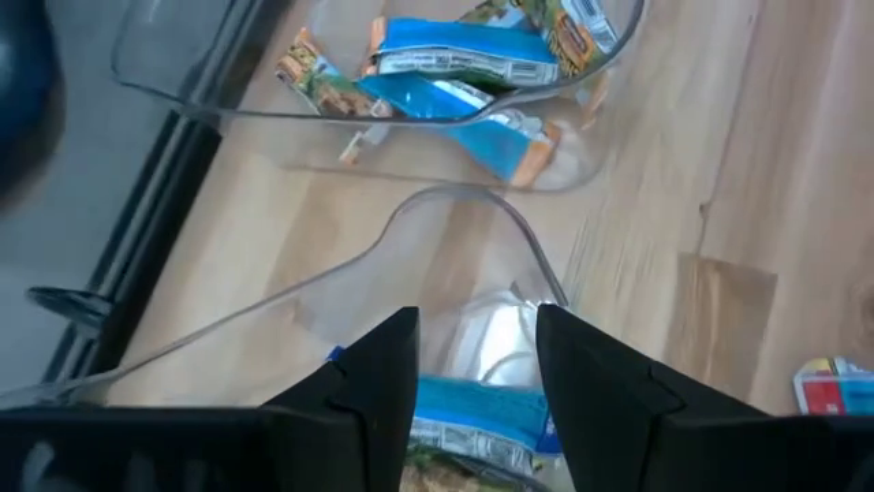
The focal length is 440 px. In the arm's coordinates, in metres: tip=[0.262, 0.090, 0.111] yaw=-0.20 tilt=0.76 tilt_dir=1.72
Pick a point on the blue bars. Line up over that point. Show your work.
Blue bars: pixel (473, 409)
Where the gripper would land: (538, 372)
Offset right in the image ≈ -0.028 m
Offset up in the image ≈ -0.017 m
Image right, in the arm's axes = (cos(yaw), sin(yaw)) = (cos(-0.20), sin(-0.20)) = (0.980, -0.199)
Image up, in the arm's axes = (-sin(yaw), cos(yaw)) = (0.199, 0.980)
Move = offset right × image right + offset up × image up = -0.028 × (0.980, -0.199) + (-0.017) × (0.199, 0.980) = (-0.031, -0.011) m
New position = tip + move = (0.262, 0.090) + (-0.031, -0.011) = (0.231, 0.079) m
Distance to move = √((-0.031)² + (-0.011)²) = 0.033 m
Lined up before moving (within 0.02 m)? 0.033 ≥ 0.02, so no
